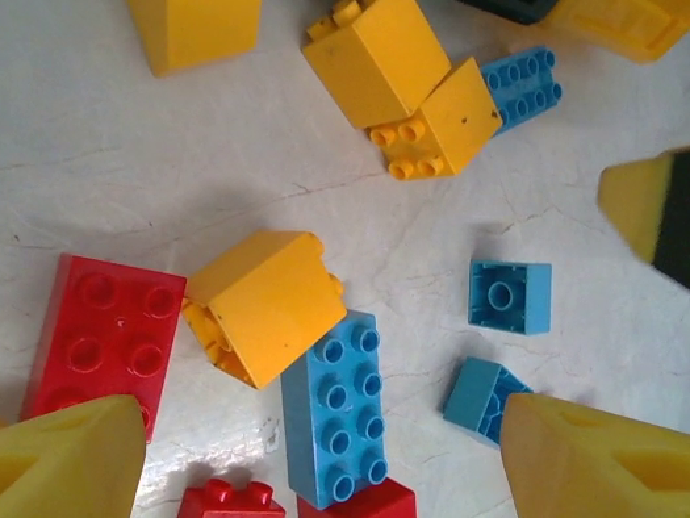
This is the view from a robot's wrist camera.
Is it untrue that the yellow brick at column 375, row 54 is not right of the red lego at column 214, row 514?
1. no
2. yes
2.
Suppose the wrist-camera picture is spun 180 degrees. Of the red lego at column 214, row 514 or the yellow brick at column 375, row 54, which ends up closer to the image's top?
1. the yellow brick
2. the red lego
2.
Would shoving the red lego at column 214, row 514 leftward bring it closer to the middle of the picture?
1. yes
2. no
2.
